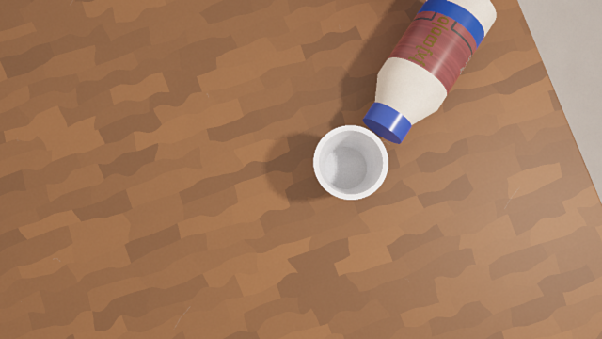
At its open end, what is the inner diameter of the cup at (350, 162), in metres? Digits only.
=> 0.04
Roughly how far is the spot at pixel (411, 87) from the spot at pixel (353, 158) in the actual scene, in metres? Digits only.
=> 0.07
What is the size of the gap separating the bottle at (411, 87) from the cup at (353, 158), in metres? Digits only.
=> 0.01
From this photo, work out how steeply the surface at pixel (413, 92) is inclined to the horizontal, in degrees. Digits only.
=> 28
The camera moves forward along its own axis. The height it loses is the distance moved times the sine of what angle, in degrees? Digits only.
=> 84
